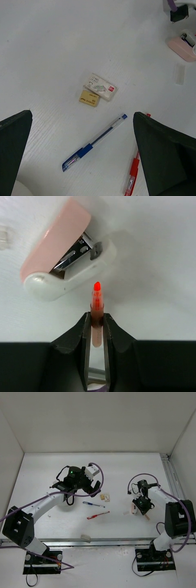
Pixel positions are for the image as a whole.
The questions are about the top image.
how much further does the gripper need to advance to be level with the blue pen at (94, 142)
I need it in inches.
around 1.7 inches
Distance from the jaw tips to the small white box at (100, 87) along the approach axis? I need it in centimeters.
around 12.5 centimeters
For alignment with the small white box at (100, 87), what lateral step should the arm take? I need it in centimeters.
2.8 centimeters right
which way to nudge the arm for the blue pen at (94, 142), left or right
right
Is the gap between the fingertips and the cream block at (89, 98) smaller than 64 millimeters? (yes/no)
no
